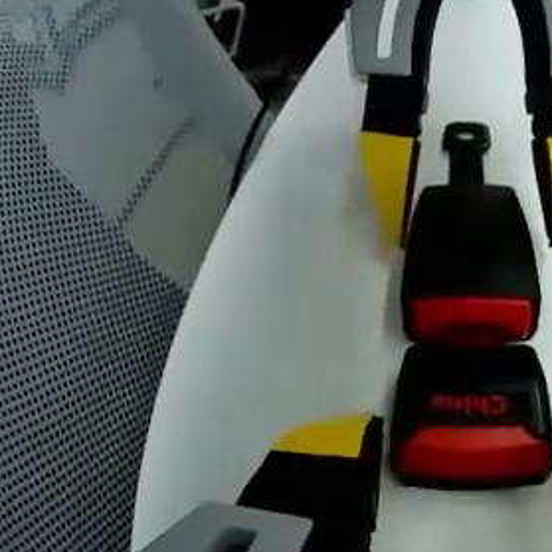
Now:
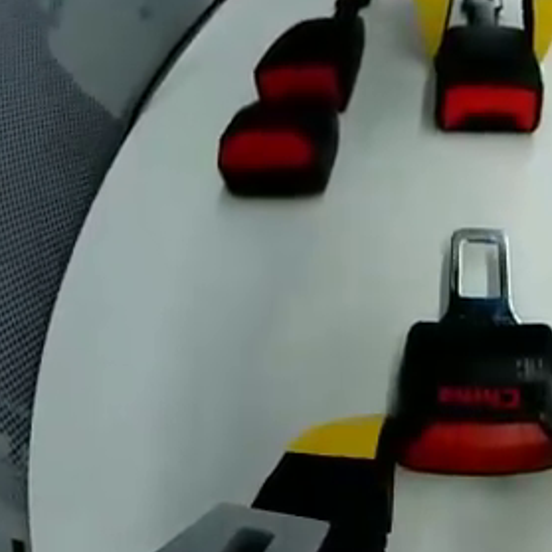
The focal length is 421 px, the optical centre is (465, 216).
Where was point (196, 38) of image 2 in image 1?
[250, 174]
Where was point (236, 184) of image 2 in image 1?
[417, 485]
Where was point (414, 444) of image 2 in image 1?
on the gripper
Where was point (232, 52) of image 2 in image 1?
[312, 210]
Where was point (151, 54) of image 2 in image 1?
[188, 189]
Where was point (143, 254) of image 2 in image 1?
hidden
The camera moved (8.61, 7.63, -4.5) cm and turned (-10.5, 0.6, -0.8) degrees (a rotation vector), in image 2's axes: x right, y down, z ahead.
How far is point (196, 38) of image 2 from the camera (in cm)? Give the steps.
In image 1: (250, 174)
Lens distortion: too large to triangulate
Depth by eye ≈ 27.4 cm
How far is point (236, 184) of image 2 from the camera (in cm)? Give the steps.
In image 1: (417, 485)
Lens distortion: too large to triangulate
Depth by eye ≈ 16.9 cm
